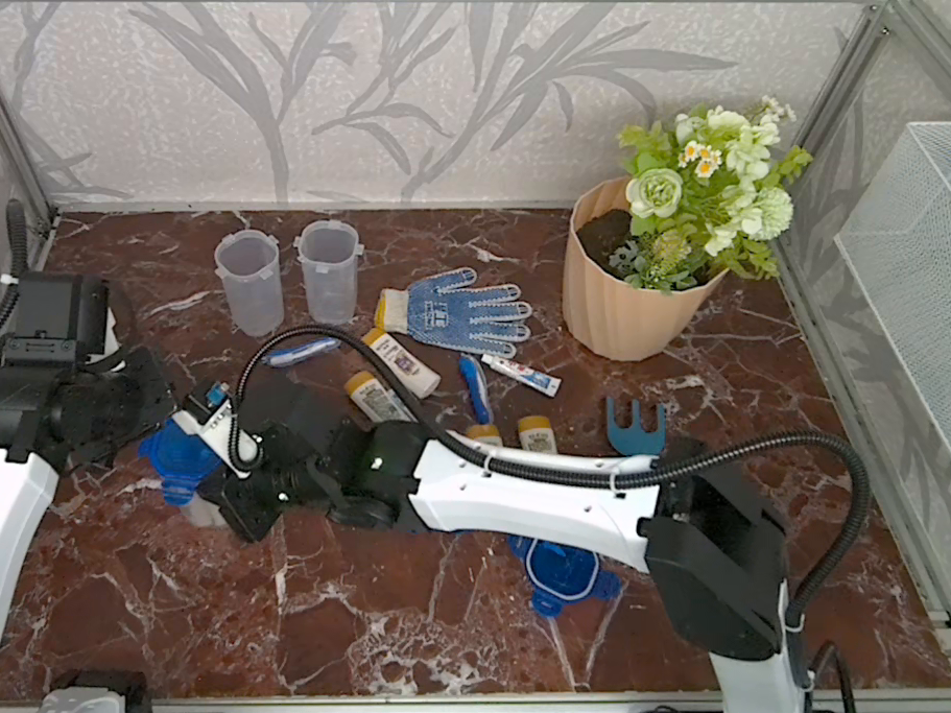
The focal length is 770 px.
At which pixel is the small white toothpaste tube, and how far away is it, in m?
(550, 386), 1.016 m
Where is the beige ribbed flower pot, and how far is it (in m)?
(618, 318), 0.952 m
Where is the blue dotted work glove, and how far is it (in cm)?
(488, 318), 108.9 cm
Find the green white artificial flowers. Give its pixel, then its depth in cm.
(712, 180), 85.6 cm
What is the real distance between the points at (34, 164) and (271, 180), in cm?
36.4
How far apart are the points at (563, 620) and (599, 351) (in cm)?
35.4
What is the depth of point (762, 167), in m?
0.86
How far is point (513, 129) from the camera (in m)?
1.17
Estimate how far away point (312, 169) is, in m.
1.22
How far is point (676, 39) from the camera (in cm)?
105.5
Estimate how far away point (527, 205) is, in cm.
126.1
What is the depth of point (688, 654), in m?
0.82
